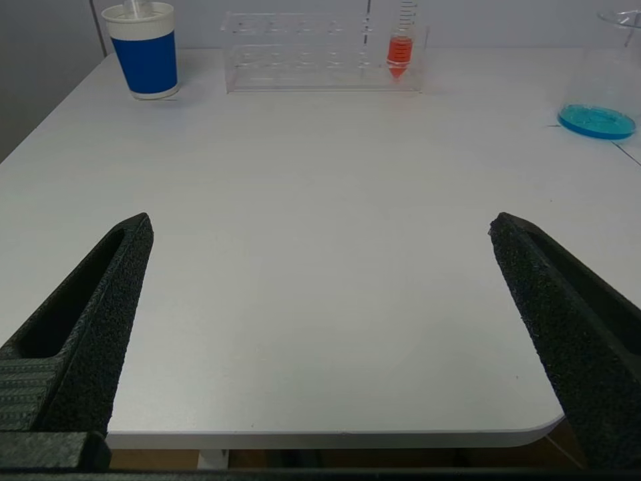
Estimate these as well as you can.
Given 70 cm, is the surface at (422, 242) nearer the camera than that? yes
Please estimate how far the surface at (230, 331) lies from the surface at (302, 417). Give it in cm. 6.9 cm
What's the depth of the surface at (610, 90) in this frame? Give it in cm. 43.4 cm
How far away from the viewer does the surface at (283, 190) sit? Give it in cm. 36.9 cm
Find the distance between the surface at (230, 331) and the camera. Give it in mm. 255 mm
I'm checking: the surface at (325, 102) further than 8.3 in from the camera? yes
